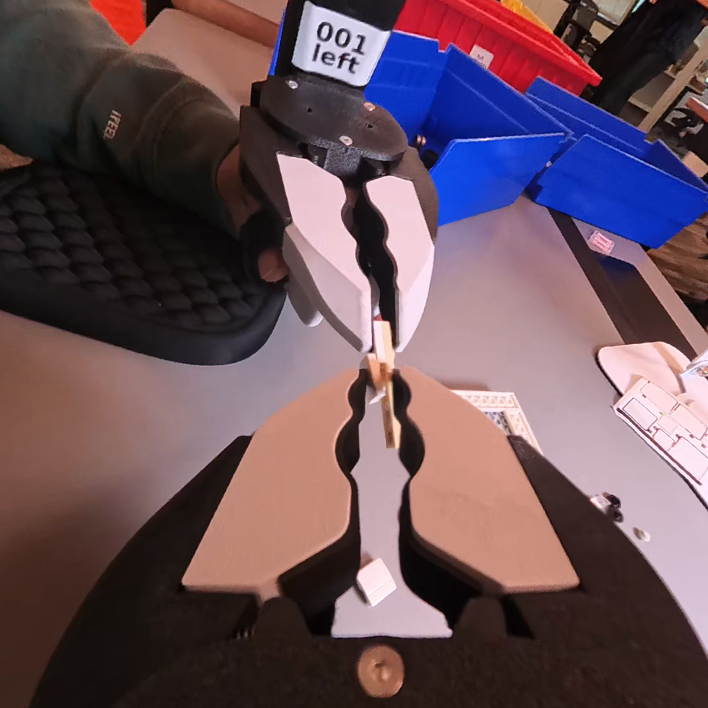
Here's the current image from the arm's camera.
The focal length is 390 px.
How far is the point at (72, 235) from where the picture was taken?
9.8 inches.

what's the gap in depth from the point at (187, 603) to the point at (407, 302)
Something like 3.7 inches.

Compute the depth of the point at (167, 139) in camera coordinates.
Approximately 10.9 inches.

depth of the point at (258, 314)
10.2 inches, roughly.

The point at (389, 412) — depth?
Around 5.4 inches.

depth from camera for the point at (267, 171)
That's 6.7 inches.

